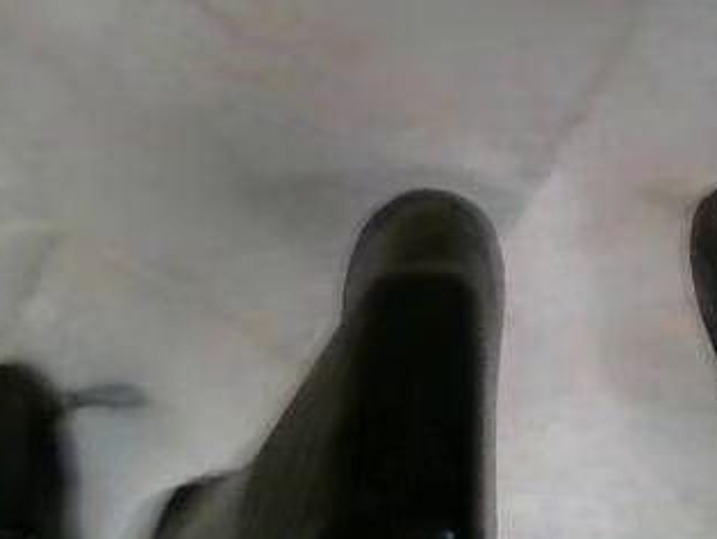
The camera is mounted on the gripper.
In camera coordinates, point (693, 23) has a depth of six hundred twenty-four millimetres.
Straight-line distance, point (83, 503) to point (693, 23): five hundred forty-nine millimetres.
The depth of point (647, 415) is six hundred thirty-eight millimetres.
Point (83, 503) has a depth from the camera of six hundred ninety-one millimetres.
